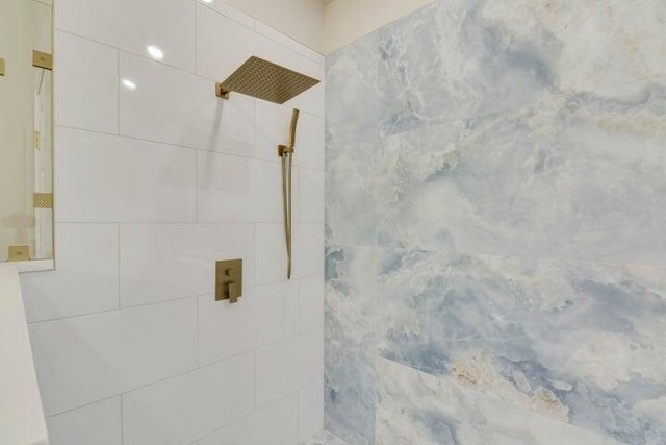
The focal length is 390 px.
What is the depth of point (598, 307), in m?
1.110
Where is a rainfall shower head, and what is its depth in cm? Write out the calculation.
Pixel: (265, 81)
Edges: (218, 83), (318, 82)
Apparent span = sqrt((318 - 218)^2 + (83 - 82)^2) = 100 px
True span: about 34.0 cm
Depth = focal length * true span / apparent span = 390 * 34.0 / 100 = 132.6 cm
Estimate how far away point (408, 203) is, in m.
1.512
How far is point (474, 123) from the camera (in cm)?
133.2
